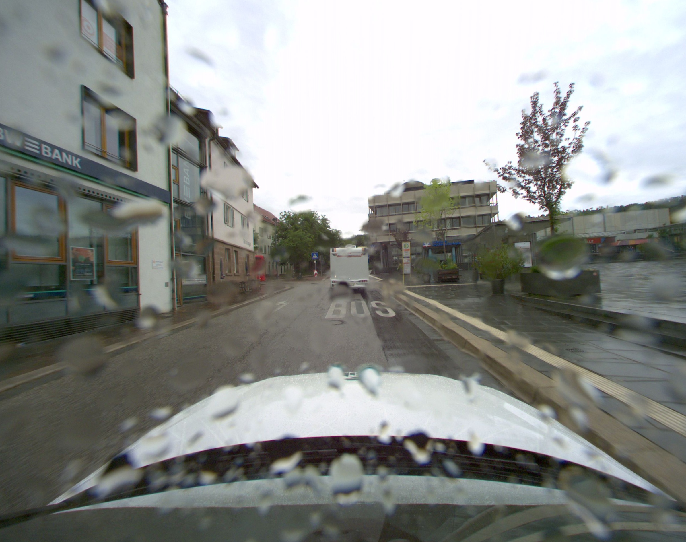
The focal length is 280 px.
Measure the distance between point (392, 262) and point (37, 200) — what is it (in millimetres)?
42716

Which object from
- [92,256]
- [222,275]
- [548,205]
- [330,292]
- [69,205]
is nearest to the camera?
[69,205]

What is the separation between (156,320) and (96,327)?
4.67 ft

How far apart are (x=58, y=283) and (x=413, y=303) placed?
1027cm

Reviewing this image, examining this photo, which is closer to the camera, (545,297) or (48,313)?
(48,313)

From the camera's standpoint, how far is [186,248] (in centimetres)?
1454

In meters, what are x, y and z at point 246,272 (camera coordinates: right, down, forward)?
(-6.73, 0.08, 19.81)

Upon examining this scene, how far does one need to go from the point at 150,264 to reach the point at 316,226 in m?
39.7

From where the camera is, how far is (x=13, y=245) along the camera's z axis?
6.25 meters

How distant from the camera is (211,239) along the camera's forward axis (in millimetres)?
14649

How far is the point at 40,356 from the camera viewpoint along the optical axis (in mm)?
5294

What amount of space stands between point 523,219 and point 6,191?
1618 centimetres

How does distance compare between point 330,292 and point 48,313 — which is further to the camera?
point 330,292

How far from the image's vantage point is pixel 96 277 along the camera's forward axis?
8.18 m

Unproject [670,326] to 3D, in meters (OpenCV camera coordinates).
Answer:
(5.54, 0.93, 4.53)

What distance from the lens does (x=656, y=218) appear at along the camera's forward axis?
243 feet

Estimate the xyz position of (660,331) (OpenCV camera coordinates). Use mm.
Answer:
(5381, 1014, 4552)

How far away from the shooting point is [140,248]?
9.52 meters

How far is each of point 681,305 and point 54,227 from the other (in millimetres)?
14954

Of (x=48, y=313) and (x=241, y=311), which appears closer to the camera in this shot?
(x=48, y=313)

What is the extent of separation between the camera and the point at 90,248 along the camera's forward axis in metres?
8.26

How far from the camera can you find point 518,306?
7.92m

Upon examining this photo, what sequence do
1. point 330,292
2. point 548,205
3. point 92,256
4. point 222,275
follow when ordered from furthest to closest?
point 330,292 → point 222,275 → point 548,205 → point 92,256
